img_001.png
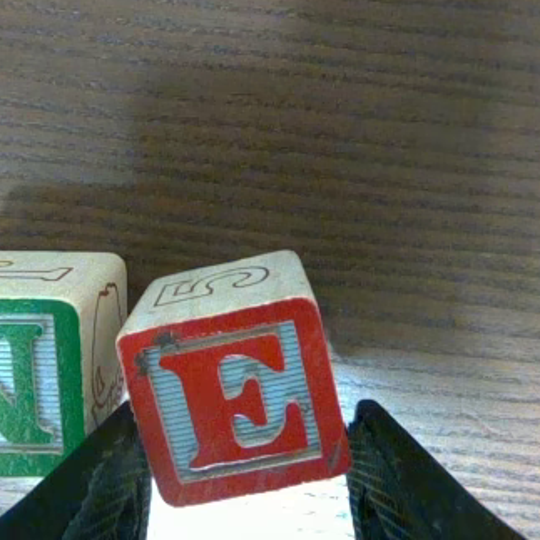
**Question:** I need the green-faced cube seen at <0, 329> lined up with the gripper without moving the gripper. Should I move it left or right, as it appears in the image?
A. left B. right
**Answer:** B

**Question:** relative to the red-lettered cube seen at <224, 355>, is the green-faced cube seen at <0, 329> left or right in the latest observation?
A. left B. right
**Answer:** A

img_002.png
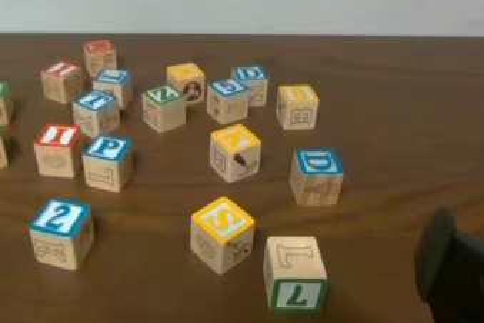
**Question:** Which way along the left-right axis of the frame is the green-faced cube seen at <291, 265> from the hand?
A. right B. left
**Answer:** A

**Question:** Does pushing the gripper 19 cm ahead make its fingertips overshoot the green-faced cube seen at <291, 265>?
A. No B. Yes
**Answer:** B

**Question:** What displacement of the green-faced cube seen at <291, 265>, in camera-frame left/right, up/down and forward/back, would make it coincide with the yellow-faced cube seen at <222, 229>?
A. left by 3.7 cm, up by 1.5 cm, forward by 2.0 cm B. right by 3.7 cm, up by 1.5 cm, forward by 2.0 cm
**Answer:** A

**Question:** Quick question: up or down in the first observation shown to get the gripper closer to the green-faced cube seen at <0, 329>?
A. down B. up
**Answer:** B

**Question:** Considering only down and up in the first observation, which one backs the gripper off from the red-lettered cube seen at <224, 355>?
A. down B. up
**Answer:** A

